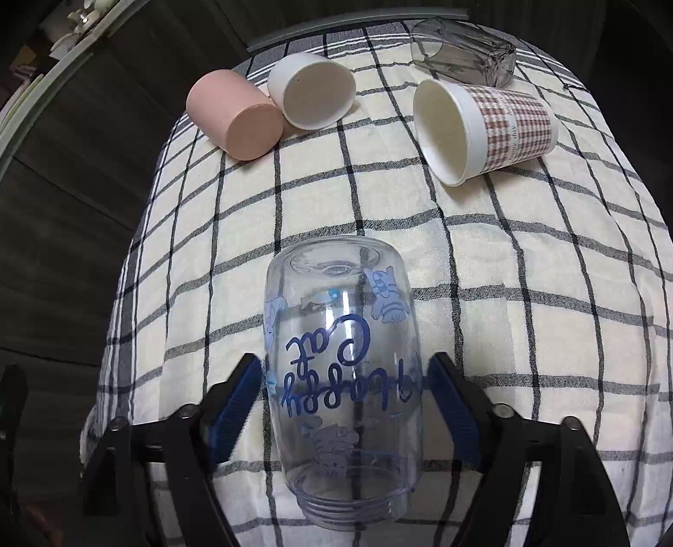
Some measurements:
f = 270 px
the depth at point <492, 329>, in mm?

134

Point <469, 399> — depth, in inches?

2.9

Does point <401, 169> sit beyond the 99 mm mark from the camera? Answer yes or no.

Yes

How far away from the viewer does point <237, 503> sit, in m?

0.133

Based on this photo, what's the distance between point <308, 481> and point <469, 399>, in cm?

6.7

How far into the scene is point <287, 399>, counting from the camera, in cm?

8.9

